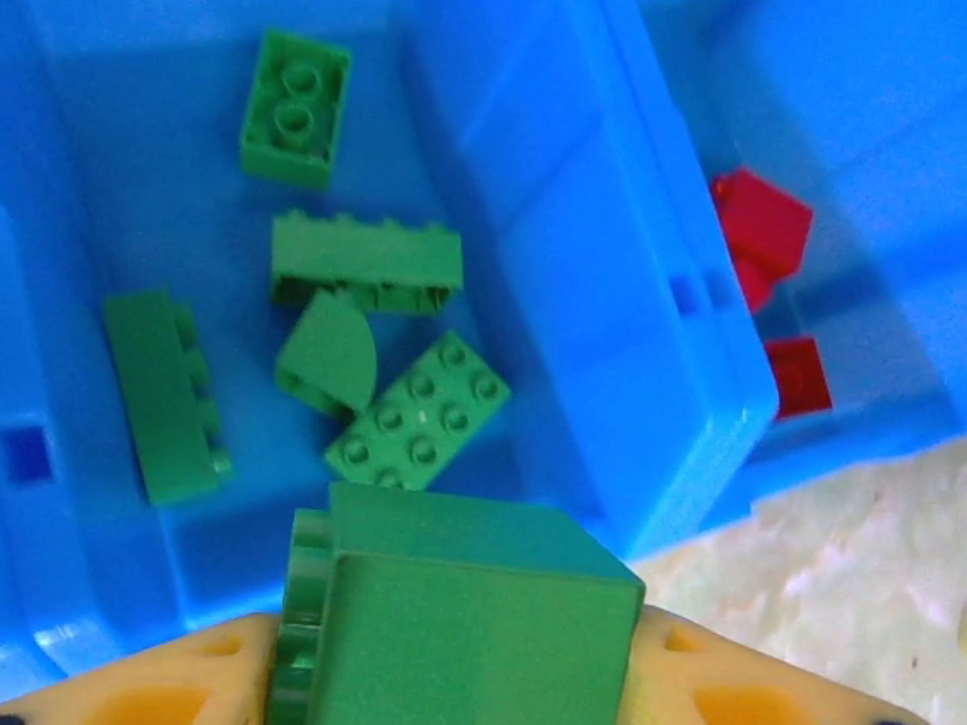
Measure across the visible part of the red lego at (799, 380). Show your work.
Physical size ≈ 3.1 cm
Edges: (792, 338), (805, 413)
Apparent size = √((805 - 792)² + (413 - 338)²) = 76 px
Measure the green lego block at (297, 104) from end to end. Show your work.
Physical size ≈ 5.2 cm
Edges: (279, 181), (313, 41)
Apparent size = √((313 - 279)² + (181 - 41)²) = 144 px
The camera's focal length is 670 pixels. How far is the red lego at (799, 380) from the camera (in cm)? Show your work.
Distance from the camera = focal length · physical size / apparent size = 670 · 3.1 / 76 = 27.3 cm
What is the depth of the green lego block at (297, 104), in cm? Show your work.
Distance from the camera = focal length · physical size / apparent size = 670 · 5.2 / 144 = 24.2 cm
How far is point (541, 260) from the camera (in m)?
0.205
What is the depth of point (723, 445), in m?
0.163
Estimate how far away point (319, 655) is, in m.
0.076
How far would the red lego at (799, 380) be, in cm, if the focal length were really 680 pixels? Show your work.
Distance from the camera = focal length · physical size / apparent size = 680 · 3.1 / 76 = 27.7 cm
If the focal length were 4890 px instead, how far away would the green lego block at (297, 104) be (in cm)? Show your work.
Distance from the camera = focal length · physical size / apparent size = 4890 · 5.2 / 144 = 176.6 cm
